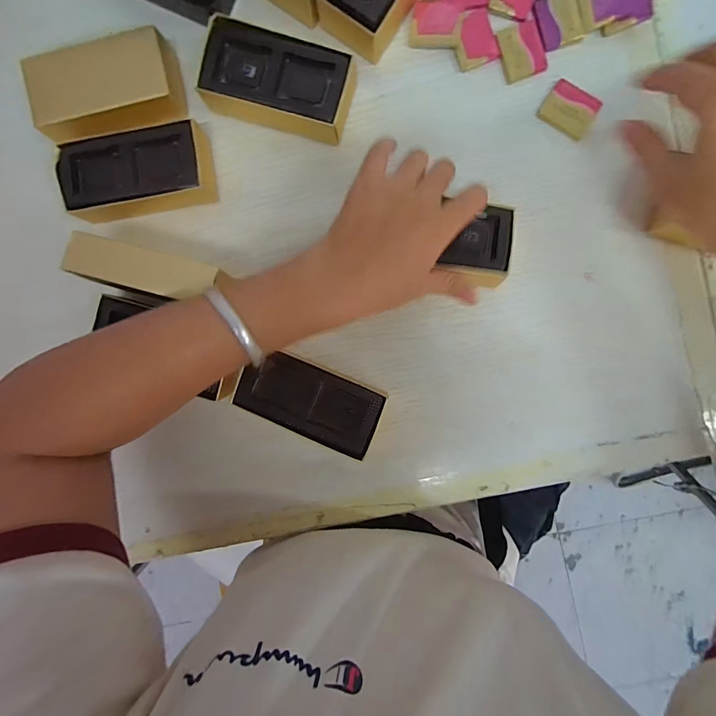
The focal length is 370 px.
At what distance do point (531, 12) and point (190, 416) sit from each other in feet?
1.411

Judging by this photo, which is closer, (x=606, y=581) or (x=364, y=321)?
(x=364, y=321)

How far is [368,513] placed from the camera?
0.321m

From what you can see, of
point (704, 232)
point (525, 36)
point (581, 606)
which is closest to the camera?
point (704, 232)

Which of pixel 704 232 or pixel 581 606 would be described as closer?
pixel 704 232

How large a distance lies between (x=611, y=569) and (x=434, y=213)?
1216 millimetres

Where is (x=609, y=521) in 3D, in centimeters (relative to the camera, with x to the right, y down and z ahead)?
(69.4, 45.1, 101.7)

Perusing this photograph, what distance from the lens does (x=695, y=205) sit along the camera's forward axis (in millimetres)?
214

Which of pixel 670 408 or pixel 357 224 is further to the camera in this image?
pixel 670 408

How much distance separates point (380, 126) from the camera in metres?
0.310

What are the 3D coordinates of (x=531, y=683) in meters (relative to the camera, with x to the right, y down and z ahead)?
(0.094, 0.177, 0.200)

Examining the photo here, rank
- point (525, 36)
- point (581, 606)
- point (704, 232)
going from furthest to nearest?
point (581, 606), point (525, 36), point (704, 232)

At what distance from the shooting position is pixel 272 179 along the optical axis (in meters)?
0.315

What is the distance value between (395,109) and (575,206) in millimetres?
168

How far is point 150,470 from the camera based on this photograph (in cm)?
31.8

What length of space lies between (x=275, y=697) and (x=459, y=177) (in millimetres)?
361

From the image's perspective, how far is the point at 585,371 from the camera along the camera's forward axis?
0.999 feet

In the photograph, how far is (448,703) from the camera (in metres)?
0.187

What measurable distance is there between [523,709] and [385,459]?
0.565ft

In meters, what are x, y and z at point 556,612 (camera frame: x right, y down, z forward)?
(0.542, 0.697, 1.009)

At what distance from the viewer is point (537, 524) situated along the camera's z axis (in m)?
0.485

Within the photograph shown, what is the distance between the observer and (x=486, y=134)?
30.3cm

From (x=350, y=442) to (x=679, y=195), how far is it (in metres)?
0.265
